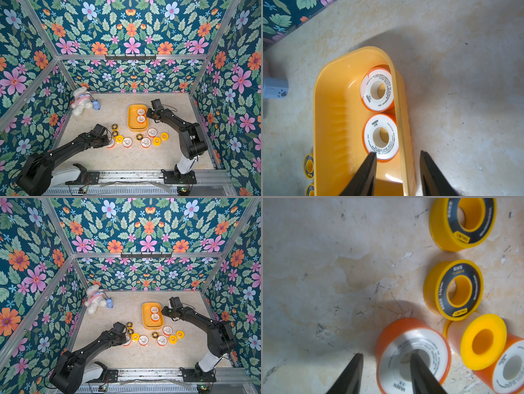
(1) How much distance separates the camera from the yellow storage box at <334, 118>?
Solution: 216 millimetres
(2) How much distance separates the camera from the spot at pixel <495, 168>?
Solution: 139 millimetres
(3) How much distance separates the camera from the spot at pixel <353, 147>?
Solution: 229 millimetres
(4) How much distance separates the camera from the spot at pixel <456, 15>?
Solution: 165 millimetres
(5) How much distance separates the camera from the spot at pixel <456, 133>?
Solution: 158 millimetres
